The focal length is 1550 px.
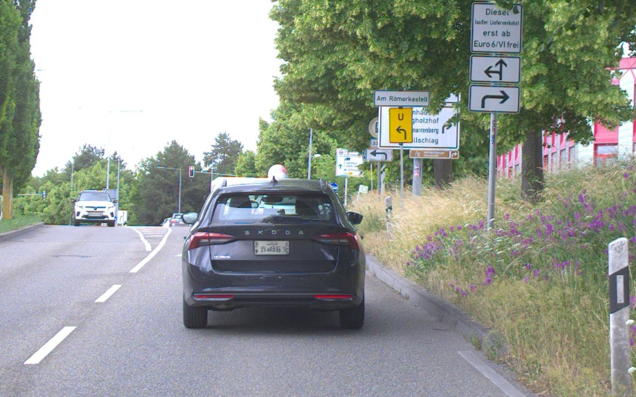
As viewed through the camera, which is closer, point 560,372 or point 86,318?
point 560,372

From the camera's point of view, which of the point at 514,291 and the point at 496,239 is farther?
the point at 496,239

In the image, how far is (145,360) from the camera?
12.6m

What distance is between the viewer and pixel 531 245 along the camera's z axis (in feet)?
59.0

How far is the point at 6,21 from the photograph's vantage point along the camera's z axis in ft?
137

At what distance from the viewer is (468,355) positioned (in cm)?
1321

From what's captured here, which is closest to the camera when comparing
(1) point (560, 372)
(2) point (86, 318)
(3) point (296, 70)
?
(1) point (560, 372)

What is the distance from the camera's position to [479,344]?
14.0 meters

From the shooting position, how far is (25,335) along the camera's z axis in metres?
14.6

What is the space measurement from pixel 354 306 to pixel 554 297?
69.7 inches

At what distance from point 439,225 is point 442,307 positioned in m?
3.28

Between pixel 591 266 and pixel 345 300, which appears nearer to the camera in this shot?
pixel 345 300

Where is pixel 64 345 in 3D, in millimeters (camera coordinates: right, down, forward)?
(-2257, 1301, 13792)

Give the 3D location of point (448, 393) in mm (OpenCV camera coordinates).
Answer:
(923, 1367, 11008)

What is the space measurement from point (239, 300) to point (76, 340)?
64.7 inches

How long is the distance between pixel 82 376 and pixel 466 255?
723 cm

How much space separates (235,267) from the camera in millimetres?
13835

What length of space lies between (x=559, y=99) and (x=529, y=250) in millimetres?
8641

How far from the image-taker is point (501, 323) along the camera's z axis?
45.2 feet

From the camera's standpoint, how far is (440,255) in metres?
18.7

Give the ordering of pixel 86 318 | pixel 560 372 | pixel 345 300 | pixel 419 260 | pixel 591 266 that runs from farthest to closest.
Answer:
pixel 419 260
pixel 86 318
pixel 591 266
pixel 345 300
pixel 560 372

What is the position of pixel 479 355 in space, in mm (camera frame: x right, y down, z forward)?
(1366, 1321, 13223)

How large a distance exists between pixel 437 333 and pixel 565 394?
4.79 metres
